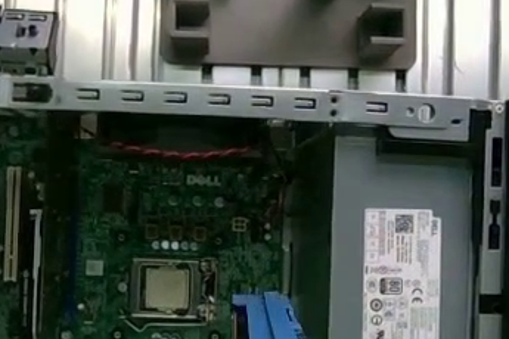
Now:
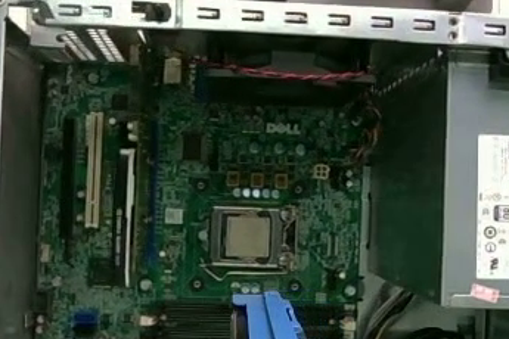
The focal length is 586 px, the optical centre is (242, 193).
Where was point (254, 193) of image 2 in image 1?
[173, 246]
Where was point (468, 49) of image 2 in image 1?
[351, 125]
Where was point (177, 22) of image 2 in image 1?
[58, 103]
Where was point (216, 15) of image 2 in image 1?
[96, 95]
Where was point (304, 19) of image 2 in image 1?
[184, 99]
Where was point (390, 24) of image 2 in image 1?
[270, 102]
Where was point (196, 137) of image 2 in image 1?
[117, 189]
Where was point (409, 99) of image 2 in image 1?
[314, 160]
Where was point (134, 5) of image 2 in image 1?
[16, 86]
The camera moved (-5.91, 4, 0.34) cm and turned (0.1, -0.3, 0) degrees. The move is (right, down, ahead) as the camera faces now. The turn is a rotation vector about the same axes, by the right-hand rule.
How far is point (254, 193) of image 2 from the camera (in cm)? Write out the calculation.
Match in image 1: (173, 246)
Lens distortion: small
With the camera's turn undone = (173, 246) rotated by (-0.1, 0.3, 0) degrees = (176, 247)
Shift in x = 176 − 254 = -78 px
Pixels from centre = 176 − 242 = -66 px
Depth = (focal length × move right − pixels from centre × move ahead) / shift = (586 × (-5.91) − (-66) × 0.34) / (-78) = (-3463.26 − (-22.44)) / (-78) = -3440.82 / (-78) = 44.1 cm
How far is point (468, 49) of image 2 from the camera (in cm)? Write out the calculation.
Match in image 1: (351, 125)
Lens distortion: small
With the camera's turn undone = (351, 125) rotated by (-0.1, 0.3, 0) degrees = (354, 126)
Shift in x = 354 − 468 = -114 px
Pixels from centre = 354 − 242 = 112 px
Depth = (focal length × move right − pixels from centre × move ahead) / shift = (586 × (-5.91) − 112 × 0.34) / (-114) = (-3463.26 − 38.08) / (-114) = -3501.34 / (-114) = 30.7 cm
